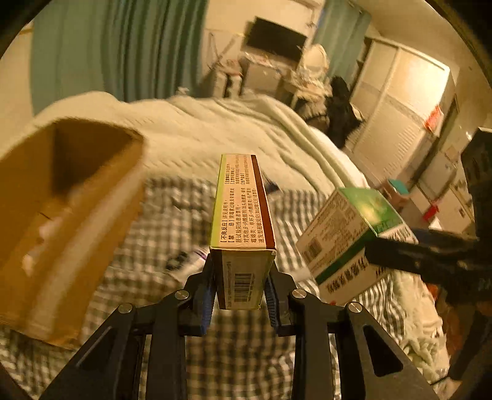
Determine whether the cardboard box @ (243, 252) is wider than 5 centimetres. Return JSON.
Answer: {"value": false}
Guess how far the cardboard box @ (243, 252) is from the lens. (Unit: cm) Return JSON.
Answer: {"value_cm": 8.0}
